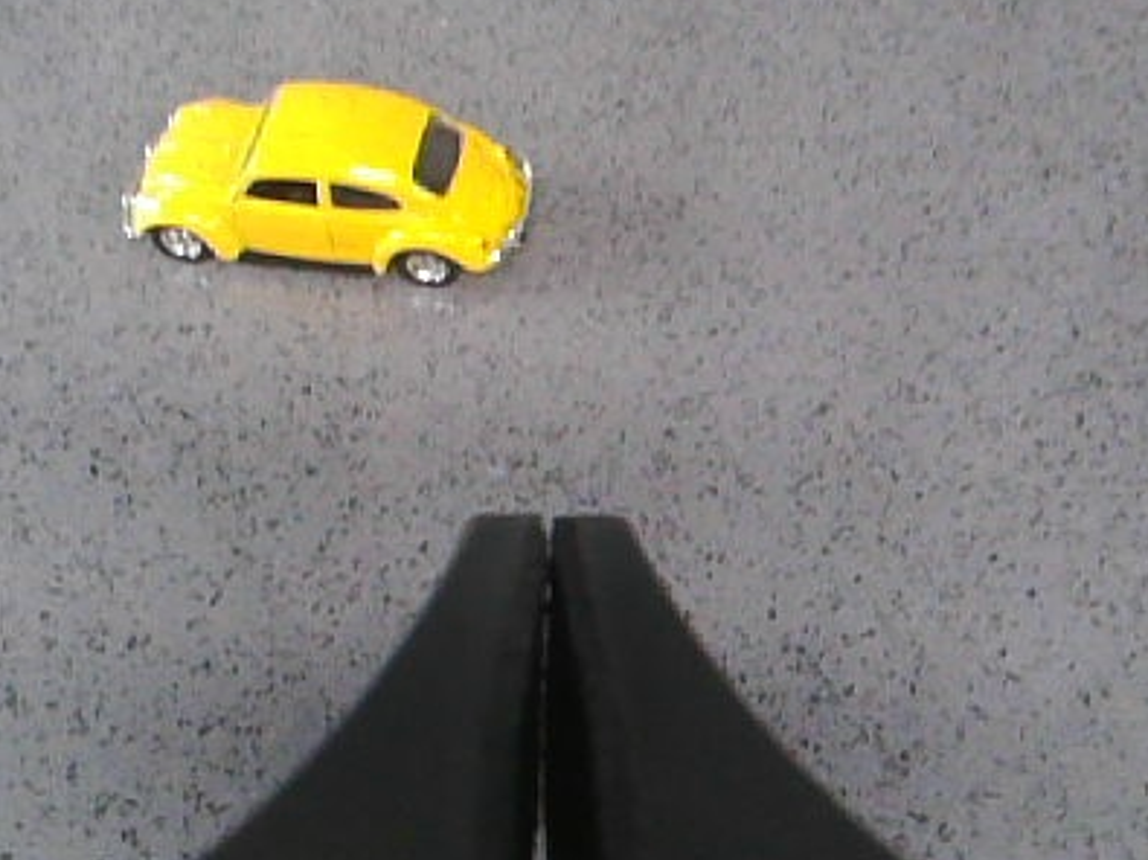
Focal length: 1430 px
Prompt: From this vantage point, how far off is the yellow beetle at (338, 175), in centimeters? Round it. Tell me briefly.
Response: The yellow beetle at (338, 175) is at a depth of 37 cm.

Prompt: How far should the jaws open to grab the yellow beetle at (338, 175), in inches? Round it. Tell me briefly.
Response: The span of the yellow beetle at (338, 175) from edge to edge is 2 in.

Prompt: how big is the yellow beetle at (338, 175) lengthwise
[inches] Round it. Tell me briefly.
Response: A ruler laid along the yellow beetle at (338, 175) would read about 4 in.

